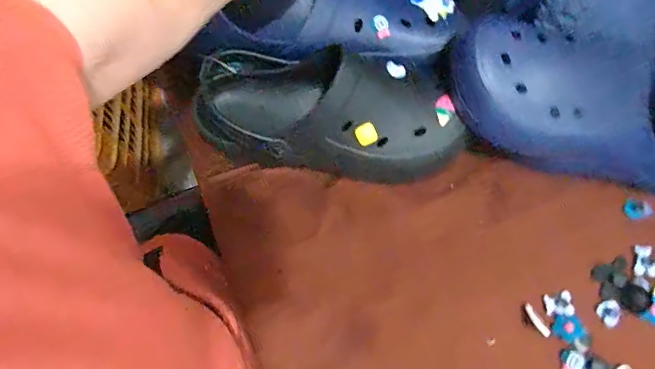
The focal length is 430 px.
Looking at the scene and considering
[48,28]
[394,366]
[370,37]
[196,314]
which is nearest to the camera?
[48,28]

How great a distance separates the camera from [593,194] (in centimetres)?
44.2

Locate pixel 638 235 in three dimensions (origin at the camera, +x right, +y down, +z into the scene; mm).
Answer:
(308, 51, 426)

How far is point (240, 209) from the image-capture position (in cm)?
45.0

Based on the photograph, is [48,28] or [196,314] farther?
[196,314]

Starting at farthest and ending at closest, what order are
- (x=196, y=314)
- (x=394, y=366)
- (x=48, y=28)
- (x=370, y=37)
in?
1. (x=370, y=37)
2. (x=394, y=366)
3. (x=196, y=314)
4. (x=48, y=28)

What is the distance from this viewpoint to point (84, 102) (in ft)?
0.80

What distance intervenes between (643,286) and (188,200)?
450mm

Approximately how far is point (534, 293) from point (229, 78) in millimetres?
365

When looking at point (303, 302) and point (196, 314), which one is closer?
point (196, 314)

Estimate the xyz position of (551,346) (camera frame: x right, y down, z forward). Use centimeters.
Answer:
(20.2, 14.6, 38.8)

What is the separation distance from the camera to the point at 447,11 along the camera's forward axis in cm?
44.6

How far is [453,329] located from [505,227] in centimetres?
11.6

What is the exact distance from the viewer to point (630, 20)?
1.383 feet

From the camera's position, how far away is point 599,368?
1.257 ft

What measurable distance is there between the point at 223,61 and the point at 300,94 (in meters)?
0.08

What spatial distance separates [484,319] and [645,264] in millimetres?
168

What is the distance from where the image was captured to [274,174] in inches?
17.79

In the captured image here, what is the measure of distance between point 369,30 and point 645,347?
15.45 inches

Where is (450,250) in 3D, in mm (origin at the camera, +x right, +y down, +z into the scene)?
(122, 66, 429)

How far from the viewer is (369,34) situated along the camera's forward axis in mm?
434

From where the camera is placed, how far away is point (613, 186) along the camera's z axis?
0.44 m

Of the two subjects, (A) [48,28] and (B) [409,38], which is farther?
(B) [409,38]
